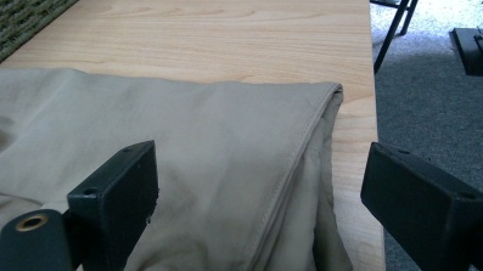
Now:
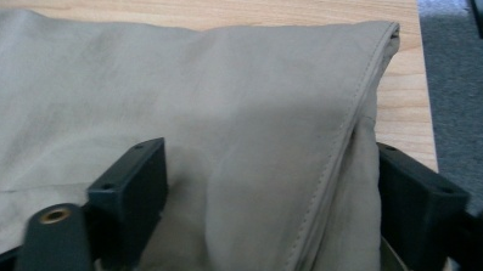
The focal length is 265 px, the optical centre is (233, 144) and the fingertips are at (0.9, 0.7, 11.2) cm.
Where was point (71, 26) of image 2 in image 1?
[106, 80]
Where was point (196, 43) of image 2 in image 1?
[200, 93]
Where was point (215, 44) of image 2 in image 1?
[214, 95]
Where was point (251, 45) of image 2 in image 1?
[239, 96]
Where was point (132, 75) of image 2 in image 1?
[152, 119]
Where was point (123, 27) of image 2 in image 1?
[146, 81]
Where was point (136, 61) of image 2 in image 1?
[157, 107]
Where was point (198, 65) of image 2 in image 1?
[202, 110]
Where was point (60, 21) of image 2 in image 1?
[97, 76]
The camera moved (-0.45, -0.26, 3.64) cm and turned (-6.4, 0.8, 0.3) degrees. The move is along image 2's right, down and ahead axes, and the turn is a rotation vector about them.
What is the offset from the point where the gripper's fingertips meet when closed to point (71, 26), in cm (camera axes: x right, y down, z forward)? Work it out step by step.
Match in image 1: (106, 80)
Lens distortion: small
With the camera's turn undone = (106, 80) rotated by (6.4, -0.8, -0.3) degrees = (97, 48)
Shift in x = 97 − 71 = 26 px
Pixels from centre = 97 − 233 = -136 px
Depth = (focal length × move right − pixels from centre × move ahead) / shift = (265 × (-0.45) − (-136) × 3.64) / 26 = (-119.25 − (-495.04)) / 26 = 375.79 / 26 = 14.5 cm
Right of the camera = (x − centre x) × depth / focal length = (71 − 233) × 14.5 / 265 = -8.9 cm
Down from the camera = (y − centre y) × depth / focal length = (26 − 144) × 14.5 / 265 = -6.5 cm
Offset = (right, down, depth) − fingertips = (-8.9, -6.5, 14.5) − (0.9, 0.7, 11.2) = (-9.8, -7.2, 3.3) cm
Between the fingers? no
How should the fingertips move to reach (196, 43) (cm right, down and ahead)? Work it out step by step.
Match in image 1: (200, 93)
Lens distortion: small
With the camera's turn undone = (200, 93) rotated by (6.4, -0.8, -0.3) degrees = (195, 62)
Shift in y = 62 − 43 = 19 px
Pixels from centre = 62 − 144 = -82 px
Depth = (focal length × move down − pixels from centre × move ahead) / shift = (265 × (-0.26) − (-82) × 3.64) / 19 = (-68.9 − (-298.48)) / 19 = 229.58 / 19 = 12.1 cm
Right of the camera = (x − centre x) × depth / focal length = (196 − 233) × 12.1 / 265 = -1.7 cm
Down from the camera = (y − centre y) × depth / focal length = (43 − 144) × 12.1 / 265 = -4.6 cm
Offset = (right, down, depth) − fingertips = (-1.7, -4.6, 12.1) − (0.9, 0.7, 11.2) = (-2.6, -5.3, 0.9) cm
Between the fingers? no
